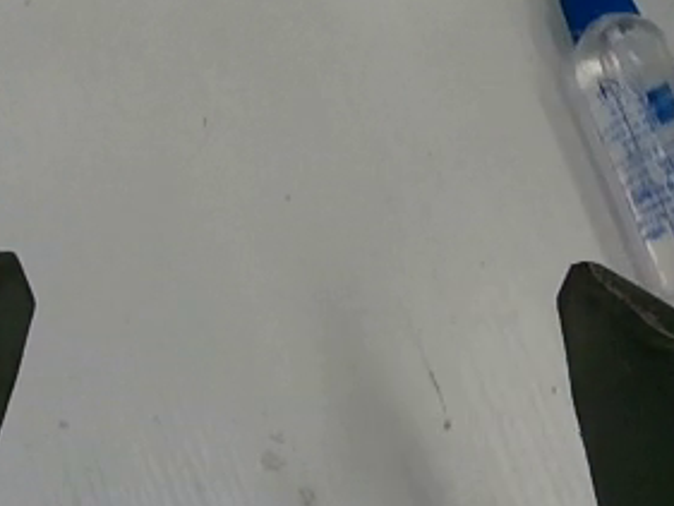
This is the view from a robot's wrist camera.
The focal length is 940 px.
### distance from camera to the bottle located at column 658, row 128?
[a] 52.9 centimeters
[b] 29.0 centimeters
b

### What distance separates point column 524, row 238 from the camera?
[a] 86.2 centimeters
[b] 30.9 centimeters
[c] 51.6 centimeters
b

### Work out how far point column 514, row 372 is from the camera's viewpoint.
[a] 29.9 centimeters
[b] 13.9 centimeters
a

### How far from the camera would you say point column 646, row 255 is?
[a] 42.4 centimeters
[b] 14.3 centimeters
[c] 29.5 centimeters
[d] 20.6 centimeters
c

### Estimate depth: point column 353, row 125.
[a] 59.7 centimeters
[b] 110.7 centimeters
[c] 32.2 centimeters
[d] 17.3 centimeters
c

### please estimate depth for point column 217, row 401
[a] 314.1 centimeters
[b] 66.0 centimeters
[c] 144.0 centimeters
[d] 30.3 centimeters
d

### From where this photo was taken, how far away is point column 337, row 317?
[a] 20.0 centimeters
[b] 30.7 centimeters
b

